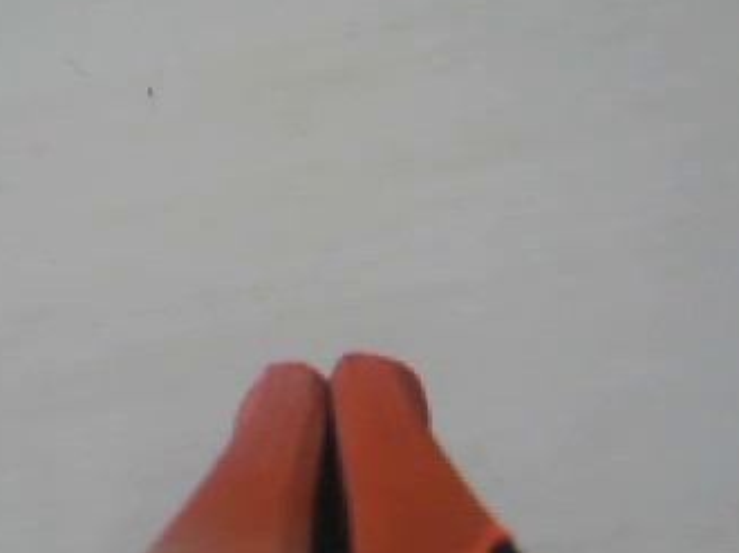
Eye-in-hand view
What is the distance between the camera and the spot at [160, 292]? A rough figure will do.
40 centimeters
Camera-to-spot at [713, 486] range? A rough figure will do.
30 centimeters
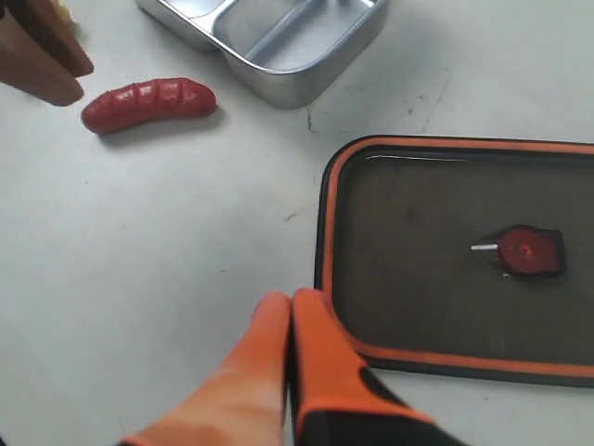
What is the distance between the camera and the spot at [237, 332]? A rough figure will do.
29 centimeters
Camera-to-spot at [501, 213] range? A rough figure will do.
30 centimeters
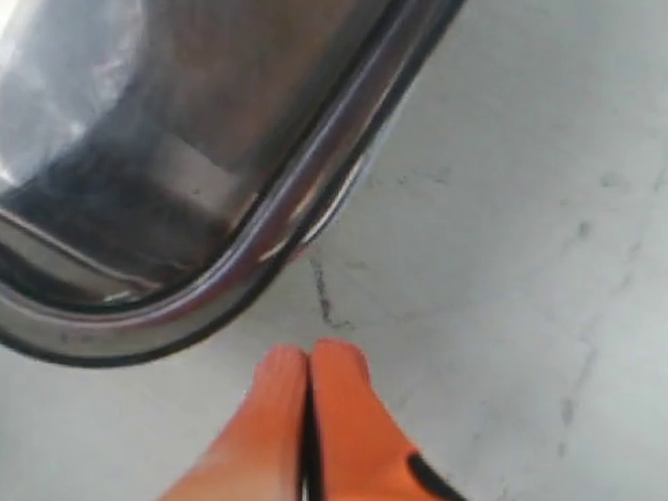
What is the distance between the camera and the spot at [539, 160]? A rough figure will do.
18 centimeters
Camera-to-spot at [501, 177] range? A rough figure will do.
19 centimeters
